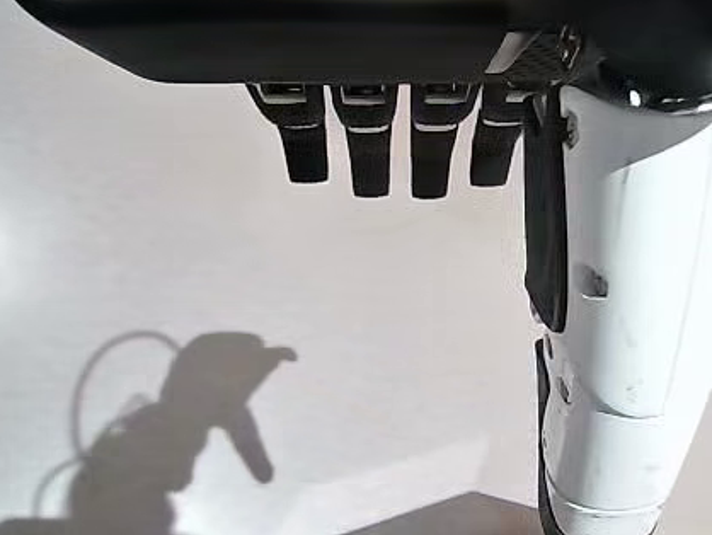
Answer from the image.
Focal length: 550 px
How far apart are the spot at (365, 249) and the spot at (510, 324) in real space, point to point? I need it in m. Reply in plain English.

My estimate is 0.231 meters.

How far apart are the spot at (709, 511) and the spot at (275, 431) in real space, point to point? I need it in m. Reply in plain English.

My estimate is 0.619 meters.

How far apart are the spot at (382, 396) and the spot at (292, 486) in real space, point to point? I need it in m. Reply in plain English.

My estimate is 0.142 meters.

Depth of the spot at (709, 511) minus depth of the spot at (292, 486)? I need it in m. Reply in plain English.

About 0.147 meters.

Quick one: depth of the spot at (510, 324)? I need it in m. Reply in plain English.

0.776 meters.

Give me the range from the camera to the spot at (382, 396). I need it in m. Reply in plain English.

About 0.684 meters.

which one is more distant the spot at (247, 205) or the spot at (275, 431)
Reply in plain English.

The spot at (247, 205) is deeper.

